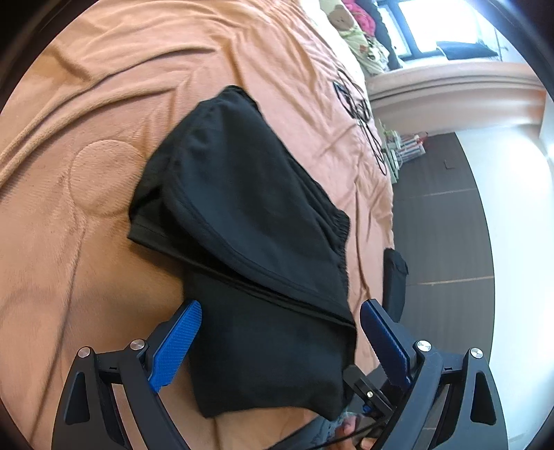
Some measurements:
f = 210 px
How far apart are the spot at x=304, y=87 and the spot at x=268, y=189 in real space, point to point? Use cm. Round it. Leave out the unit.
30
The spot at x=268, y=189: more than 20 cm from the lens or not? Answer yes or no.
No
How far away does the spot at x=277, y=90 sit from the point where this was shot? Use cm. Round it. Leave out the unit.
25
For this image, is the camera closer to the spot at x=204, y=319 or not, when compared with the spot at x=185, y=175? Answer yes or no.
No
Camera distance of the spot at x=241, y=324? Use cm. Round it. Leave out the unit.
12
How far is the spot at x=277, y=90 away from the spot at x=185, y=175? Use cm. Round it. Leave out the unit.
24
